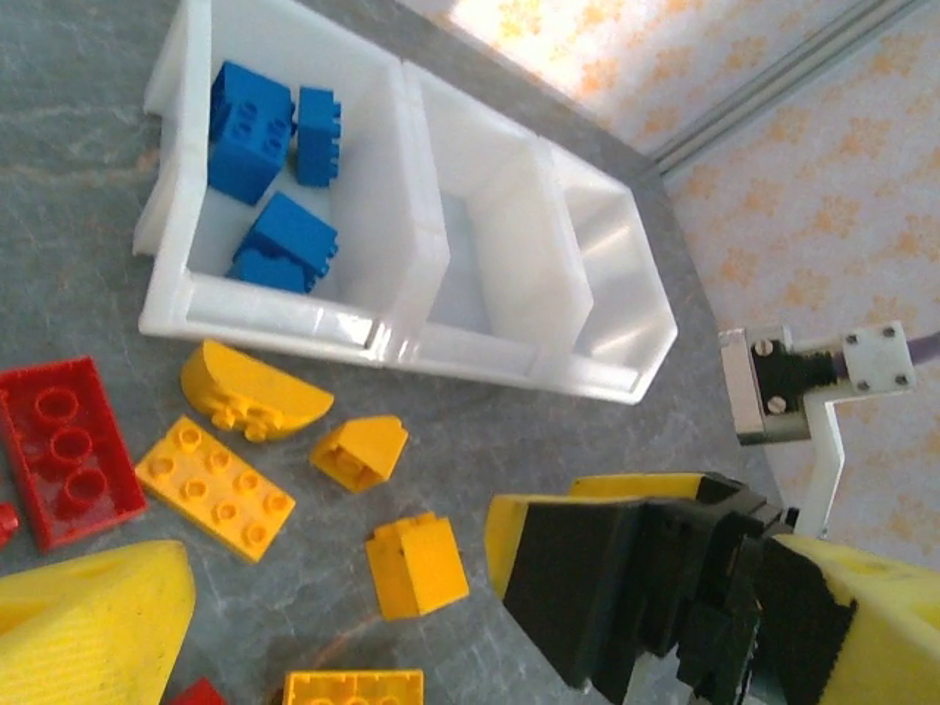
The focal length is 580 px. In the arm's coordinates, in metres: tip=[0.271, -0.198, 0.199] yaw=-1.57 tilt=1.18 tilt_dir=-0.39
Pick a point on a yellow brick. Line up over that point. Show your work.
Yellow brick: pixel (197, 476)
Where the gripper would land: (137, 653)
Error right in the picture ≈ 0.003 m
Error up in the picture ≈ 0.066 m
Picture right, in the arm's axes = (cos(yaw), sin(yaw)) = (cos(-1.57), sin(-1.57)) = (0.001, -1.000)
Picture up, in the arm's axes = (-sin(yaw), cos(yaw)) = (1.000, 0.001)
Move = error right · picture right + error up · picture up = 0.003 · (0.001, -1.000) + 0.066 · (1.000, 0.001) = (0.066, -0.003) m
New position = tip + move = (0.271, -0.198) + (0.066, -0.003) = (0.337, -0.201) m
Distance to move = √(0.066² + (-0.003)²) = 0.066 m
Lined up to begin with (within 0.02 m)? 0.066 ≥ 0.02, so no
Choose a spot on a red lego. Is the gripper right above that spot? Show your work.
Red lego: pixel (74, 470)
Where the gripper would land: (137, 653)
Error right in the picture ≈ -0.042 m
Error up in the picture ≈ 0.055 m
Picture right, in the arm's axes = (cos(yaw), sin(yaw)) = (cos(-1.57), sin(-1.57)) = (0.001, -1.000)
Picture up, in the arm's axes = (-sin(yaw), cos(yaw)) = (1.000, 0.001)
Move = error right · picture right + error up · picture up = -0.042 · (0.001, -1.000) + 0.055 · (1.000, 0.001) = (0.055, 0.042) m
New position = tip + move = (0.271, -0.198) + (0.055, 0.042) = (0.326, -0.156) m
Distance to move = √(0.055² + 0.042²) = 0.069 m
Lined up (within 0.02 m)? 0.069 ≥ 0.02, so no
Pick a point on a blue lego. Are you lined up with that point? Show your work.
Blue lego: pixel (317, 116)
Where the gripper would land: (137, 653)
Error right in the picture ≈ 0.004 m
Error up in the picture ≈ 0.264 m
Picture right, in the arm's axes = (cos(yaw), sin(yaw)) = (cos(-1.57), sin(-1.57)) = (0.001, -1.000)
Picture up, in the arm's axes = (-sin(yaw), cos(yaw)) = (1.000, 0.001)
Move = error right · picture right + error up · picture up = 0.004 · (0.001, -1.000) + 0.264 · (1.000, 0.001) = (0.264, -0.004) m
New position = tip + move = (0.271, -0.198) + (0.264, -0.004) = (0.535, -0.202) m
Distance to move = √(0.264² + (-0.004)²) = 0.264 m
Lined up (within 0.02 m)? 0.264 ≥ 0.02, so no
